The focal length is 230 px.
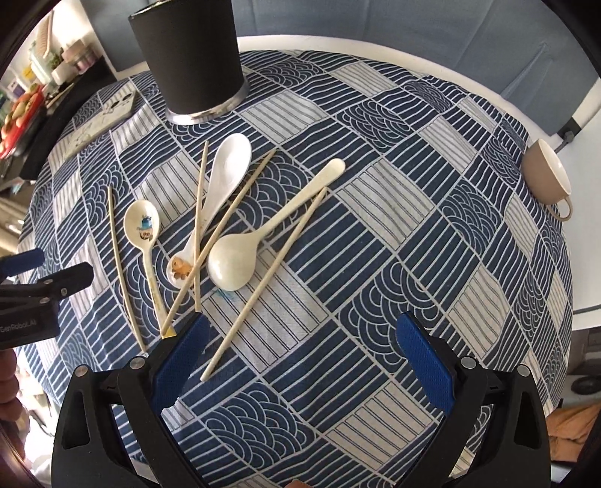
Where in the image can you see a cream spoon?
[234,263]

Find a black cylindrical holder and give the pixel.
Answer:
[191, 60]

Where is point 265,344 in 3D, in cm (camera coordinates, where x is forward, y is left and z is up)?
(16.2, 2.6, -7.1)

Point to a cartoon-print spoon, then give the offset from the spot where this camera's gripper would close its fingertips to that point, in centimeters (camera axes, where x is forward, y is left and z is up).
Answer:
(142, 225), offset (5.3, 15.0, 5.9)

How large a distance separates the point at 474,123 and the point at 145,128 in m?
0.474

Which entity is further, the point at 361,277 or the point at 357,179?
the point at 357,179

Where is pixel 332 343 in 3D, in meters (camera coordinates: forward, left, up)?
(0.163, -0.025, -0.071)

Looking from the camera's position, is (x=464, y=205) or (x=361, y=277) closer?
(x=361, y=277)

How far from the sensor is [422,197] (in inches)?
7.82

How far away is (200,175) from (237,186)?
1.45 inches

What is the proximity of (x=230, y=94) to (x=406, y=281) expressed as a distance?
10.64 inches

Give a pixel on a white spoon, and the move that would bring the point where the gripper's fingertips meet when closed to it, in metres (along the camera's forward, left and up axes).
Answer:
(229, 165), offset (0.054, 0.062, 0.108)

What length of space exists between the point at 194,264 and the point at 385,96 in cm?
29.9

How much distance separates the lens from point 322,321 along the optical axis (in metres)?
0.167

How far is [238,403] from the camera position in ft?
0.484

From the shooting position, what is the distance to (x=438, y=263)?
181mm

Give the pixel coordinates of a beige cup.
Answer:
(546, 176)

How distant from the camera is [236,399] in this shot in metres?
0.148

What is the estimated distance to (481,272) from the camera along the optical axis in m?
0.179

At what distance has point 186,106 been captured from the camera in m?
0.203

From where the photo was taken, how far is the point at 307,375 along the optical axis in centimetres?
15.6

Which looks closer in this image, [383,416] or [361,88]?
[383,416]
